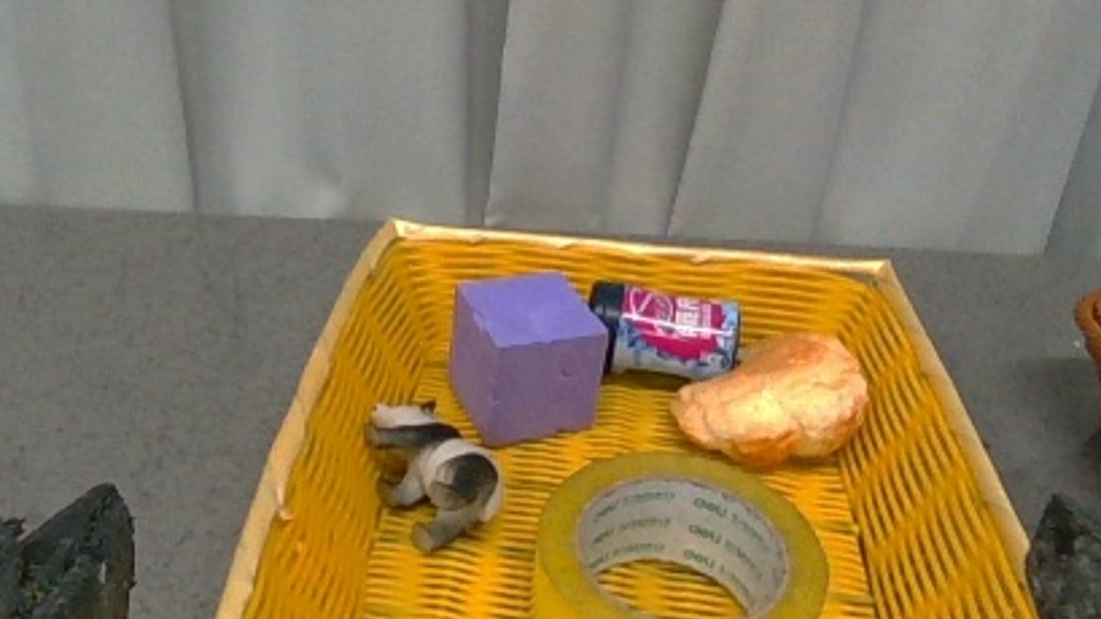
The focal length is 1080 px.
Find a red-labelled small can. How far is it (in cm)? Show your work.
Location: (674, 335)
Opposite edges: (661, 370), (666, 295)
Size in the image = √((666 − 661)² + (370 − 295)²) = 75 px
Actual size ≈ 3.9 cm
Distance from the camera = focal length × actual size / size in the image = 1080 × 3.9 / 75 = 56.2 cm
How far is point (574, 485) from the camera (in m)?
0.436
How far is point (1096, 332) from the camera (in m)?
0.536
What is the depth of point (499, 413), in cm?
51.4
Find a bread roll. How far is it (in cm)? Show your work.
Location: (792, 402)
Opposite edges: (749, 359), (804, 455)
Size in the image = √((804 − 749)² + (455 − 359)²) = 111 px
Actual size ≈ 5.1 cm
Distance from the camera = focal length × actual size / size in the image = 1080 × 5.1 / 111 = 49.6 cm
